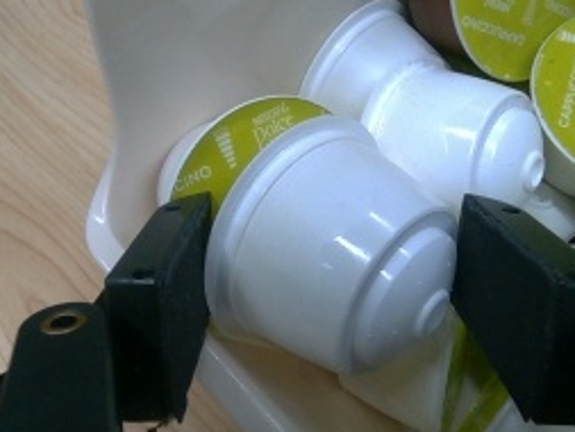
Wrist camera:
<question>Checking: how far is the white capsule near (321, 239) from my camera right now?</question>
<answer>The depth is 8.0 cm.</answer>
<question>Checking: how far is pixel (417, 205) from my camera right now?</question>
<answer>The depth is 8.3 cm.</answer>
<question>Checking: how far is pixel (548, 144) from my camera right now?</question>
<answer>The depth is 12.2 cm.</answer>
